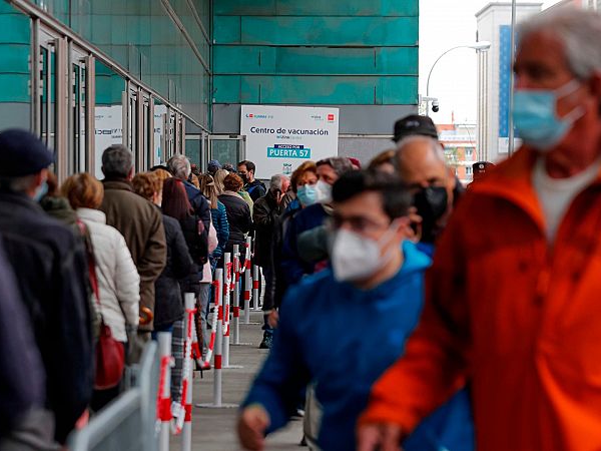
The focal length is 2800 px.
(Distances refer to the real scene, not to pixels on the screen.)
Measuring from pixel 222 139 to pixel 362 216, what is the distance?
187ft

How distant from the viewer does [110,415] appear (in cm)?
688

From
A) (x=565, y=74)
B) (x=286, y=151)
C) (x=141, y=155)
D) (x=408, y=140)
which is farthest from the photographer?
(x=286, y=151)

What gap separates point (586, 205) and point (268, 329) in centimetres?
2476

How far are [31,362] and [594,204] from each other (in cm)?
162

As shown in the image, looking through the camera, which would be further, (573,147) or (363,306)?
(363,306)

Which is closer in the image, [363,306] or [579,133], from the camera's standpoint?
[579,133]

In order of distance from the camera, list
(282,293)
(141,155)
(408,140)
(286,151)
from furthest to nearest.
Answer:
(286,151), (141,155), (282,293), (408,140)

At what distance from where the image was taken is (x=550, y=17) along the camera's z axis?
606cm

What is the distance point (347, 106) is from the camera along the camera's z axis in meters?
66.1

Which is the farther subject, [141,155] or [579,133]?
[141,155]

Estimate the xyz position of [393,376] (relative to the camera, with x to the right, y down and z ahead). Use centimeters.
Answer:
(21, 35, 649)

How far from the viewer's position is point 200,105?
61.3 m

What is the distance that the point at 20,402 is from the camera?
6.76 m

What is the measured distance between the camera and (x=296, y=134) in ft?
196

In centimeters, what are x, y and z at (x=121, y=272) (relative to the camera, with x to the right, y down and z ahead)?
(-98, 26, 1534)

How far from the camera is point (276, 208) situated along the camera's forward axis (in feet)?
108

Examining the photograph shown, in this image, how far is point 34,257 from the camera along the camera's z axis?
994cm

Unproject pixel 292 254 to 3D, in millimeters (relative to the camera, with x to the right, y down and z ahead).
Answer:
(-47, 178, 17429)

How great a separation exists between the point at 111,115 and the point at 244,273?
692 cm

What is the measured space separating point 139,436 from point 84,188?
7.46 m

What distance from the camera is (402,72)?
218 ft

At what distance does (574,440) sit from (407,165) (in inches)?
190
